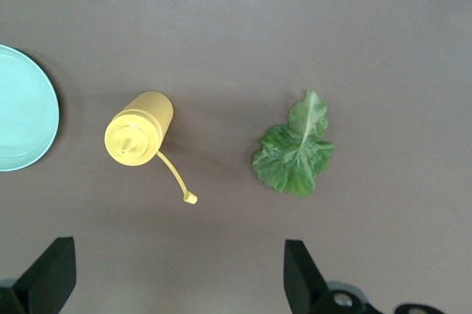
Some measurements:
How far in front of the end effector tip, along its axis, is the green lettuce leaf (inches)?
15.2 in from the fingertips.
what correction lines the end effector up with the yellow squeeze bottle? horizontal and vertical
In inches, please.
2.5 in left and 0.8 in up should do it.
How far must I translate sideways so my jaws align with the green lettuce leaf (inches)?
Just about 5.9 in right.
